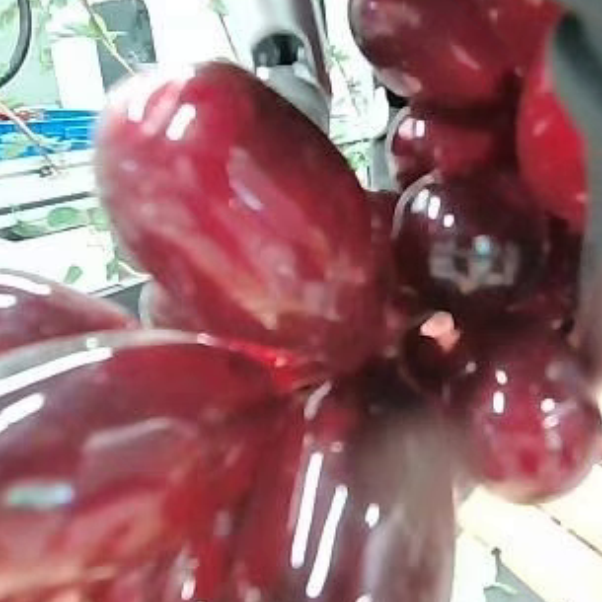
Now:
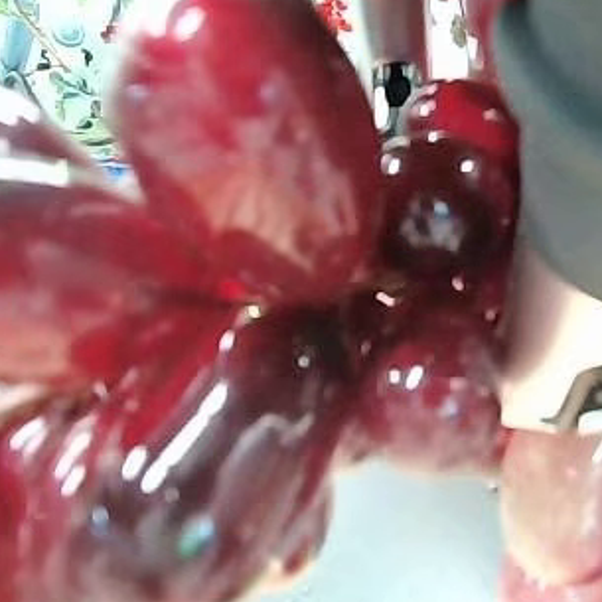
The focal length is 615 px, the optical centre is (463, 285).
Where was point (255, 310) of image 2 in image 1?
moved
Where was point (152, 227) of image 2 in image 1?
moved
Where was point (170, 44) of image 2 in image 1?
moved
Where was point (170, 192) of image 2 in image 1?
moved
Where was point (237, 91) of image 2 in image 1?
moved
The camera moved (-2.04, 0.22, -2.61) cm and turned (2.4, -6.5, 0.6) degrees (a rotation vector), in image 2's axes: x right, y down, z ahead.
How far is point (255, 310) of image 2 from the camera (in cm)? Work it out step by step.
In image 1: it moved, so can't triangulate
Depth ≈ 8.2 cm
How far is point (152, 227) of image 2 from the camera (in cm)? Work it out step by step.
In image 1: it moved, so can't triangulate
Depth ≈ 7.9 cm
